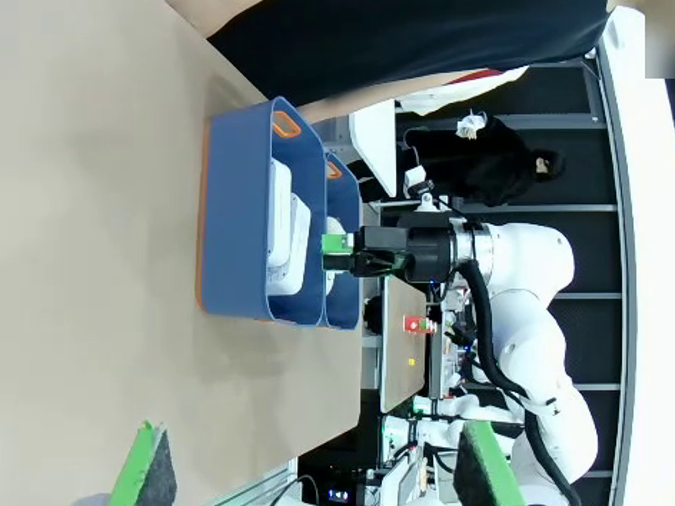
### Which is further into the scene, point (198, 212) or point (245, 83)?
Point (245, 83) is further.

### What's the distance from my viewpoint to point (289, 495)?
Point (289, 495) sits about 116.6 centimetres away.

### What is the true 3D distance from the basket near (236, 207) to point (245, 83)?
It's about 24.4 centimetres.

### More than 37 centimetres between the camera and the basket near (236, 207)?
yes

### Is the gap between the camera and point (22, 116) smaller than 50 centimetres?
yes

